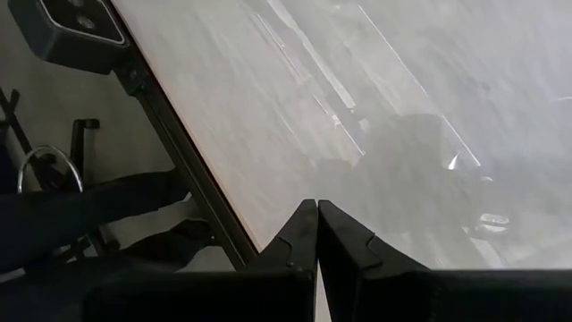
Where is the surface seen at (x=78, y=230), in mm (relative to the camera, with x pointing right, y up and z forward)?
(-670, -212, 886)

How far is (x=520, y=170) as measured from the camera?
13.0 cm

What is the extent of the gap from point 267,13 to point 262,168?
91 millimetres

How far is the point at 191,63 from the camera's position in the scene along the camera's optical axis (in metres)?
0.188

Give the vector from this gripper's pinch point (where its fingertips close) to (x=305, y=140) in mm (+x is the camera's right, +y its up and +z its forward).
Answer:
(-4, 30, 56)

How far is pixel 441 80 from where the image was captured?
13.8 cm

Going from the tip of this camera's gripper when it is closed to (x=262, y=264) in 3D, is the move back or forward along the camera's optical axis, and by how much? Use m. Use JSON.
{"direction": "back", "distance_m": 0.050}

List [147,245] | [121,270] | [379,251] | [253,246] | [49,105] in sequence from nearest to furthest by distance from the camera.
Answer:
[379,251], [253,246], [121,270], [147,245], [49,105]

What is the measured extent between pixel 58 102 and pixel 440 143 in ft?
5.871

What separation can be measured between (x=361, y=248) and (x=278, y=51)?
0.132 meters

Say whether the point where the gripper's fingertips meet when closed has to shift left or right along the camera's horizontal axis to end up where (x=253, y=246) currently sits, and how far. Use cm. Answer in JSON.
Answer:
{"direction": "left", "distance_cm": 3.7}

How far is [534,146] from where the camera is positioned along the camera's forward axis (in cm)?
12.8

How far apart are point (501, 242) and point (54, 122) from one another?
1849mm

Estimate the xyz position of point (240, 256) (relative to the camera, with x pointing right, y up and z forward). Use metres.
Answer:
(-0.035, -0.061, 0.188)

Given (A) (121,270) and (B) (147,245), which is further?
(B) (147,245)

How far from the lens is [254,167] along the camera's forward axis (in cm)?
17.8

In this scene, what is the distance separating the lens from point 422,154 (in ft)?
0.473

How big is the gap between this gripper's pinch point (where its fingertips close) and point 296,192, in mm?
62

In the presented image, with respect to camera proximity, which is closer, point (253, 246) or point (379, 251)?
point (379, 251)

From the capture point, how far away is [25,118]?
1.501 meters

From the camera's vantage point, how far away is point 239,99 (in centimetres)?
17.8

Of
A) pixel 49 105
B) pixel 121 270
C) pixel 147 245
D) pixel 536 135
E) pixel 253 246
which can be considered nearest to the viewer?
pixel 536 135

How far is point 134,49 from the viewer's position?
20.3 cm

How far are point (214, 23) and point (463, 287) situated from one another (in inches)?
7.53

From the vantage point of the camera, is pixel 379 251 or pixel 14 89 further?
pixel 14 89

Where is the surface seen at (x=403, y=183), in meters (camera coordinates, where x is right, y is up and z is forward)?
(0.056, -0.011, 0.148)

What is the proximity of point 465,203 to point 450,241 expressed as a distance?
21 mm
